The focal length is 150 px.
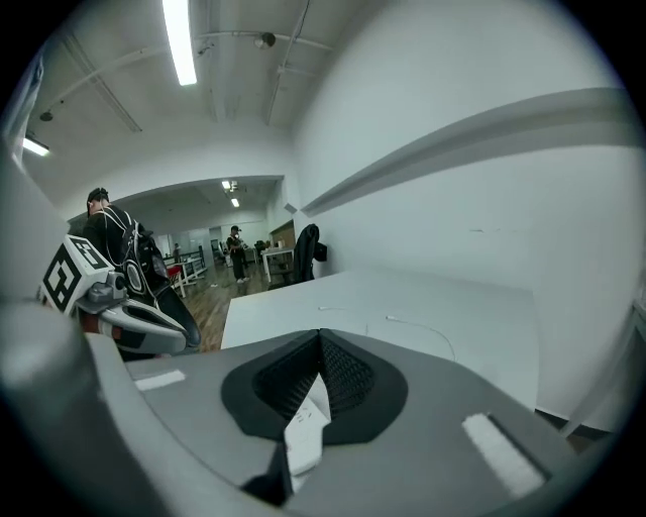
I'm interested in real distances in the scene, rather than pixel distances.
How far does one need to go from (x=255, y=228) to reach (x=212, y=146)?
3471 mm

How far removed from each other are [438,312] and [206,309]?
321.4 centimetres

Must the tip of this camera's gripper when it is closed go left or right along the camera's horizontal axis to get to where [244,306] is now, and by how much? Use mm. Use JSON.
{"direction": "left", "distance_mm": 371}

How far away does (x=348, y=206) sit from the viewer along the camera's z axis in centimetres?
155.5

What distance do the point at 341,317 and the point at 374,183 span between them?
1118 millimetres

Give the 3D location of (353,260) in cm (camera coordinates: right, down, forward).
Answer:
(31.2, 5.2, 162.6)

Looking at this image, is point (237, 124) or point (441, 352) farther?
point (237, 124)

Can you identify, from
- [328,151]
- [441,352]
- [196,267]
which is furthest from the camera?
[196,267]

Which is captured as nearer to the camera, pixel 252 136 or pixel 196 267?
pixel 252 136

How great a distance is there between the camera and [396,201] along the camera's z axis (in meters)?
1.019

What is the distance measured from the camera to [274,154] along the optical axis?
2.280m

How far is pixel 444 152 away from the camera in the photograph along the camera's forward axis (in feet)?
2.043

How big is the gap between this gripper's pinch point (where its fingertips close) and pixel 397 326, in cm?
38.8

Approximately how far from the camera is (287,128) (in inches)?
91.13

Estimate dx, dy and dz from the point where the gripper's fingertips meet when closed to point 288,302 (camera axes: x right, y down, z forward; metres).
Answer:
(-0.160, 0.160, 0.550)

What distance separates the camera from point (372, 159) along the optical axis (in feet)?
3.047

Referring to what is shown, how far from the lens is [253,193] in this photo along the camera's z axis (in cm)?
494.7

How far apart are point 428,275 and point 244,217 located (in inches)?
221.27

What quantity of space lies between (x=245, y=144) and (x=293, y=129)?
0.882 metres

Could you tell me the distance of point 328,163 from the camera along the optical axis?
145.3 centimetres

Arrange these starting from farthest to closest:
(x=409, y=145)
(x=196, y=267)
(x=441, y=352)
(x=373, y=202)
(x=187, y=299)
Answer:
1. (x=196, y=267)
2. (x=187, y=299)
3. (x=373, y=202)
4. (x=409, y=145)
5. (x=441, y=352)

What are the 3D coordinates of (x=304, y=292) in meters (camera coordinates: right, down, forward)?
(-0.108, 0.193, 0.772)

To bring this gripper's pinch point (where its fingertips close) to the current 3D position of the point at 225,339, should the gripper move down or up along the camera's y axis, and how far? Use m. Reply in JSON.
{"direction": "down", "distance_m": 0.215}

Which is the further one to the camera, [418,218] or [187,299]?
[187,299]

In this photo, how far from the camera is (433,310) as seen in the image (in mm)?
425

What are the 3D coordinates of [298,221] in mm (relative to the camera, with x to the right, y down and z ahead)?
(-493, -618, 2714)

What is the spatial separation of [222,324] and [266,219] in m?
4.225
